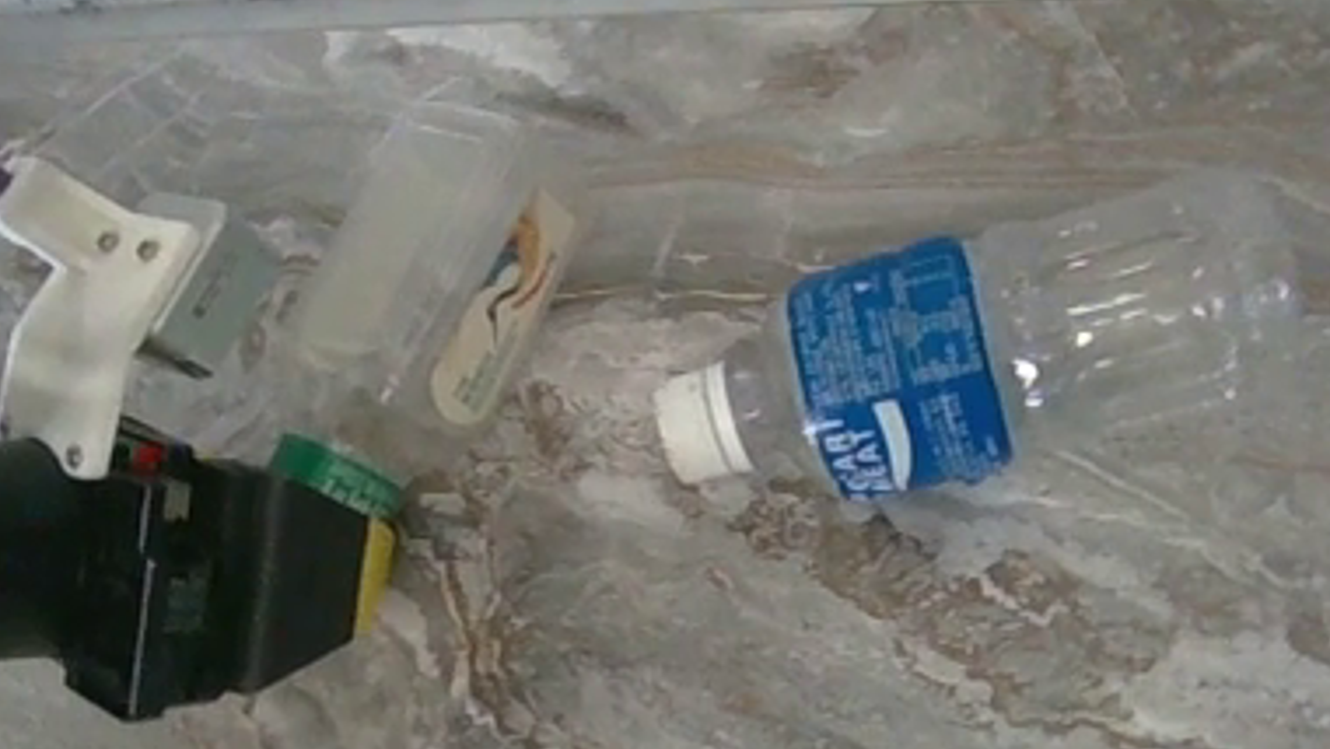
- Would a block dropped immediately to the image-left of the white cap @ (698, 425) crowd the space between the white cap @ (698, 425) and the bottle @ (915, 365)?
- no
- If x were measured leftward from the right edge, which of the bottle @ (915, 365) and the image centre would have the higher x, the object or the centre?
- the centre
